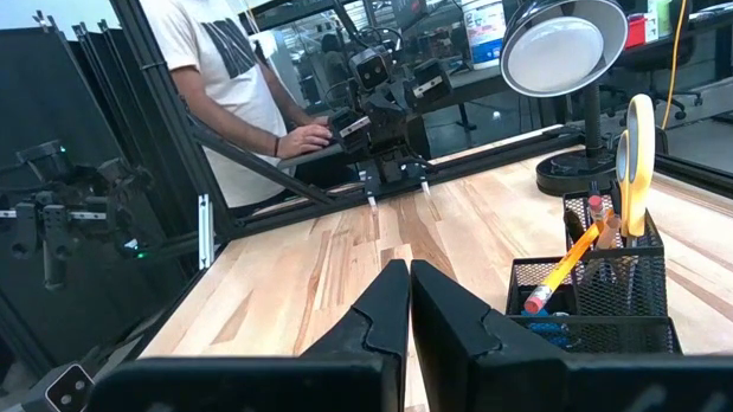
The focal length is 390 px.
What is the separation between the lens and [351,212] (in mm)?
729

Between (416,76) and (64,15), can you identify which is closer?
(416,76)

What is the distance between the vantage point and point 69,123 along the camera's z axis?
198.1 cm

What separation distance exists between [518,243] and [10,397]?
266.0 cm

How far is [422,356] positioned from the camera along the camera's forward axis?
0.089 m

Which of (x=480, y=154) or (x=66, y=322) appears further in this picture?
(x=66, y=322)

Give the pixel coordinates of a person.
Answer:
(216, 76)

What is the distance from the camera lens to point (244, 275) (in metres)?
0.602

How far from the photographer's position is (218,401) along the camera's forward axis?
36mm

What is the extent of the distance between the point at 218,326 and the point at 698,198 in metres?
0.592

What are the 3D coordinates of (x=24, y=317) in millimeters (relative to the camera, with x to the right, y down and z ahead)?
(-1707, 559, 1946)

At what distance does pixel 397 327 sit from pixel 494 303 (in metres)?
0.333

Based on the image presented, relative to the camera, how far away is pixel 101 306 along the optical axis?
2.231 meters

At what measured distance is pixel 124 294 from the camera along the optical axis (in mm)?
2351

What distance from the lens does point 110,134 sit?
7.101ft

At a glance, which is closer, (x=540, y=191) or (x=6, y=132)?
(x=540, y=191)

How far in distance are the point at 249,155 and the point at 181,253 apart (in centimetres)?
25.3

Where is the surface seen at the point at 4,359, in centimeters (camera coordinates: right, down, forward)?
(-191.7, 81.2, 207.2)
